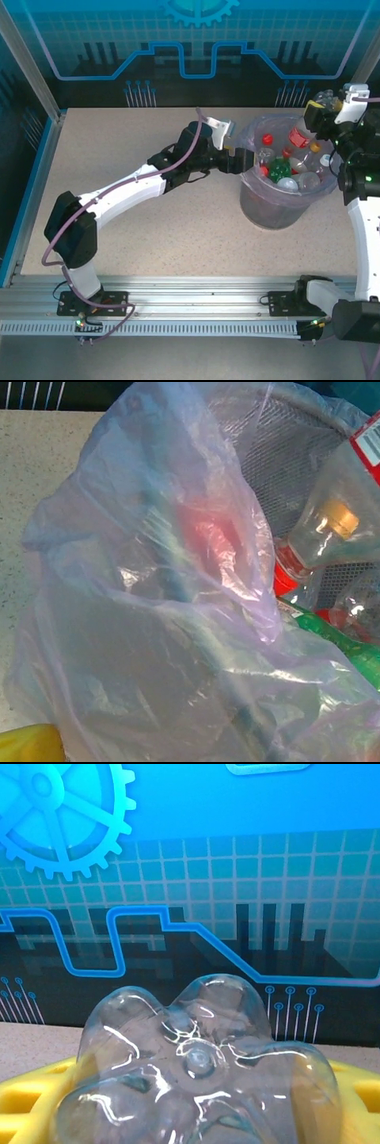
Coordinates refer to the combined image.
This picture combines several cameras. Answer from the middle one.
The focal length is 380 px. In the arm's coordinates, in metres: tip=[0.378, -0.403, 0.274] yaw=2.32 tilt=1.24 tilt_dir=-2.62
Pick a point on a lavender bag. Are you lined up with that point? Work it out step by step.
Lavender bag: pixel (174, 619)
Where the gripper would land if it went straight down: (227, 746)
Gap right in the picture ~ -0.025 m
Gap up in the picture ~ 0.018 m
Picture right, in the arm's axes = (cos(yaw), sin(yaw)) = (cos(2.32), sin(2.32)) = (-0.681, 0.732)
Picture up, in the arm's axes = (-sin(yaw), cos(yaw)) = (-0.732, -0.681)
Move = gap right * picture right + gap up * picture up = -0.025 * (-0.681, 0.732) + 0.018 * (-0.732, -0.681) = (0.004, -0.031) m
Target = tip + move = (0.378, -0.403) + (0.004, -0.031) = (0.382, -0.434) m
Length of the move = sqrt(0.004**2 + (-0.031)**2) = 0.031 m
Lined up (within 0.02 m)? 0.031 >= 0.02, so no
